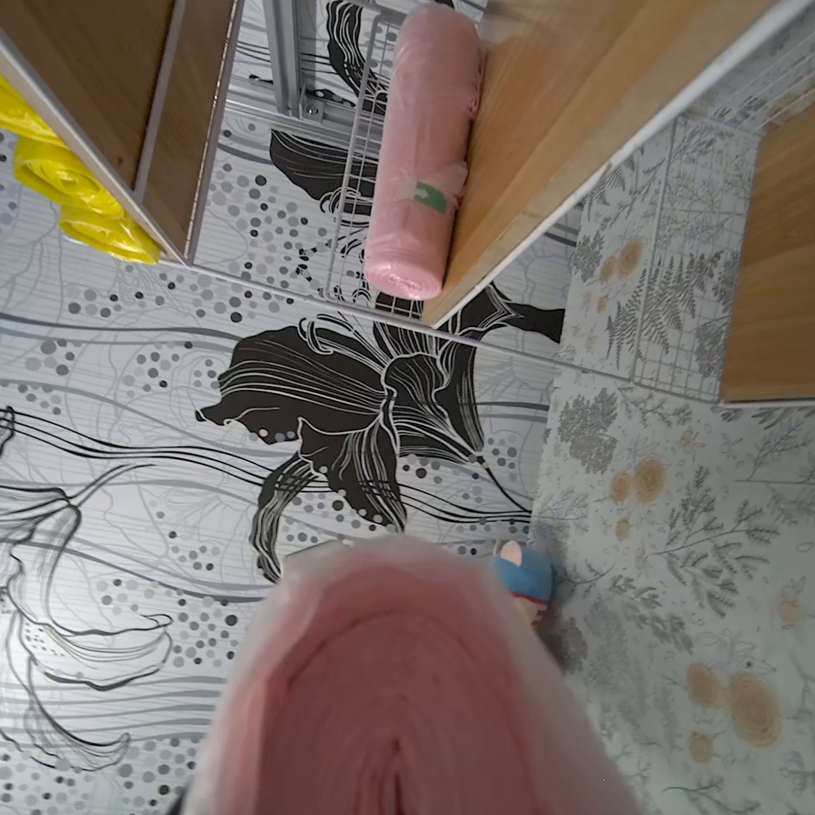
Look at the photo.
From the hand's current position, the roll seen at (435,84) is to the right.
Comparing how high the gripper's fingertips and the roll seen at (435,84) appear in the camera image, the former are lower.
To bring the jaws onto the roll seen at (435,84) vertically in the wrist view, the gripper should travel 123 millimeters up.
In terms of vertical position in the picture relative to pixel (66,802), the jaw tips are further up.
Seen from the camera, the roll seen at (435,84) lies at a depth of 267 millimeters.
